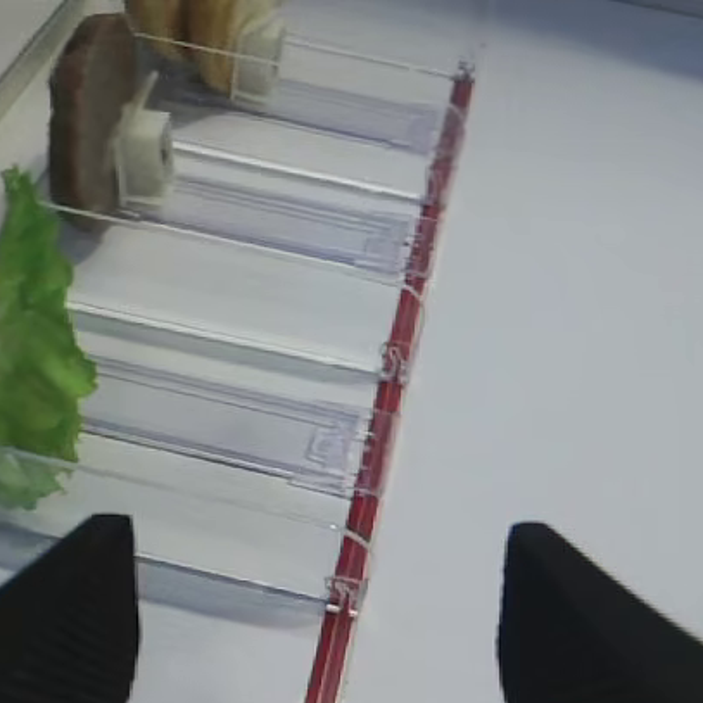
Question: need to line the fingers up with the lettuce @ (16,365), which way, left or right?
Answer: Pretty sure it's left.

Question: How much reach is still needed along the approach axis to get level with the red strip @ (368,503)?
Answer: Roughly 18.1 cm.

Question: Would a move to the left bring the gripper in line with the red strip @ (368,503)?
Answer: no

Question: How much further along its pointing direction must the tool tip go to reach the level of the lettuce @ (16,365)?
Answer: Around 15.1 cm to go.

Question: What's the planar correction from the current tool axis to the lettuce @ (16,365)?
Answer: In the gripper's frame, pointing the fingers straight at the lettuce @ (16,365) calls for a shift of 9.9 cm to the left and 2.5 cm down.

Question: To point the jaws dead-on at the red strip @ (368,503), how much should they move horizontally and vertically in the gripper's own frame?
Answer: Go 1.6 cm to the right and 9.3 cm down.

